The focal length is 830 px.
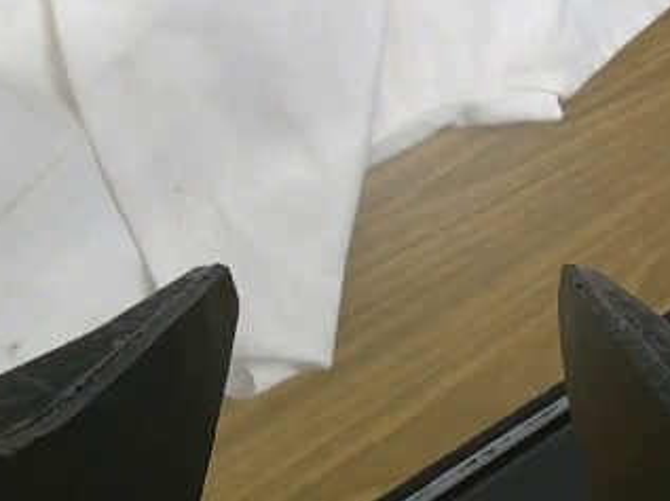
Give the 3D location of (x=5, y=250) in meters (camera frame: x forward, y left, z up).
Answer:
(0.260, 0.098, 0.001)

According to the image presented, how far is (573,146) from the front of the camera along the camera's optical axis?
34.1 cm

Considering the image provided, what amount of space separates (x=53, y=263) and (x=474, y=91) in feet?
0.511

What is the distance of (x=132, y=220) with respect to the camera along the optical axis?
0.273 meters

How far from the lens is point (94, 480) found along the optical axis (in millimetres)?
95

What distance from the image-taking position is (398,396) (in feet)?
1.095

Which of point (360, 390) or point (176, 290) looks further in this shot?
point (360, 390)

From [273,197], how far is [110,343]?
17.3cm

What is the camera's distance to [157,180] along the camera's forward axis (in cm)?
27.3

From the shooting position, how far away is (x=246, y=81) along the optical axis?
0.270 metres

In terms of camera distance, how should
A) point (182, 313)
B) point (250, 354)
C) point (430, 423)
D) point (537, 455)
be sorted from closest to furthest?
point (182, 313)
point (250, 354)
point (430, 423)
point (537, 455)

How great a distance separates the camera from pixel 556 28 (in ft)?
1.022

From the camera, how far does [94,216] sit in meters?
0.269

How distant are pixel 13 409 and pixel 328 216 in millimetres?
196

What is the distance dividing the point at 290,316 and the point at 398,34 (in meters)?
0.107

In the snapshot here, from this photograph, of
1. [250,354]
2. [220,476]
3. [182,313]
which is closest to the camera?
[182,313]

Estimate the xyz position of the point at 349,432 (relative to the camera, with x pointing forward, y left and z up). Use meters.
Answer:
(0.329, -0.007, -0.070)

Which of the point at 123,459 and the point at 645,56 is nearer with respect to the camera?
the point at 123,459

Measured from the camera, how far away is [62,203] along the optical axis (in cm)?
26.4

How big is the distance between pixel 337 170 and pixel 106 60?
0.260ft

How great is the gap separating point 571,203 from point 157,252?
0.574ft

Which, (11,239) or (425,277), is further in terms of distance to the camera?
(425,277)

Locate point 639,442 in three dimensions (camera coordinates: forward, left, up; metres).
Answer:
(0.097, -0.036, -0.023)
